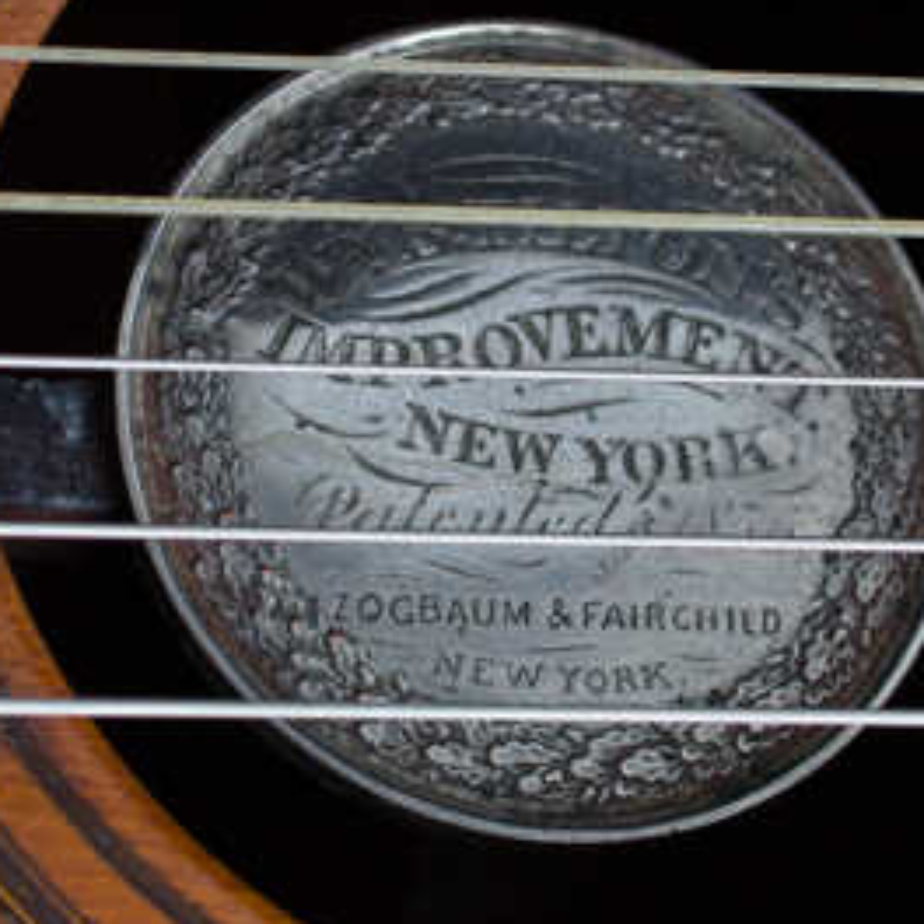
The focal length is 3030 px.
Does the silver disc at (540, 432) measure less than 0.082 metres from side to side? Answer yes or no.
Yes

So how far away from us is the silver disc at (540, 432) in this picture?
Depth: 190 millimetres.

